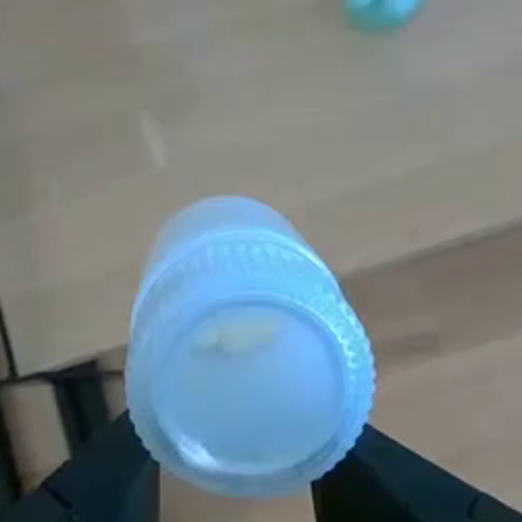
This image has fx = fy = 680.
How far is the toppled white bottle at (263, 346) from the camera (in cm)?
7.9
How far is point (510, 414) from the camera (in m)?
0.31
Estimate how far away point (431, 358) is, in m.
0.32
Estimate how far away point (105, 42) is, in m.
0.20
